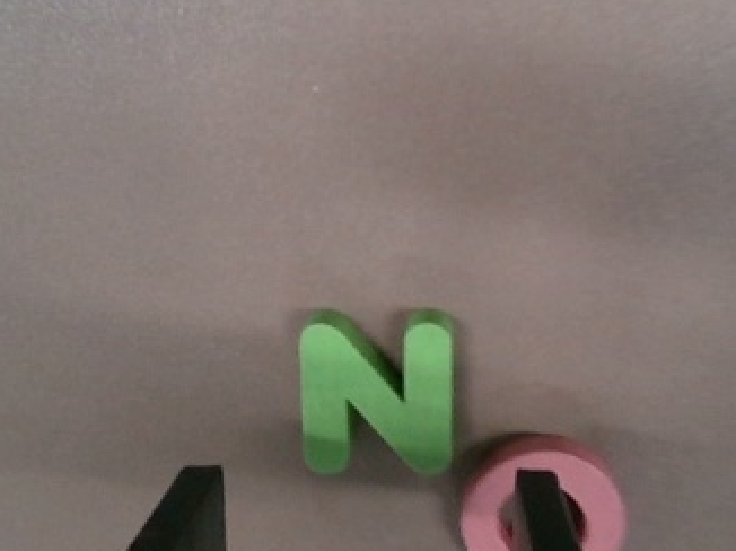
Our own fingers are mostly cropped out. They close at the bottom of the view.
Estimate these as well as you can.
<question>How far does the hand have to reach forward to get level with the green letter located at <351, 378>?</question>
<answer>roughly 1.0 cm</answer>
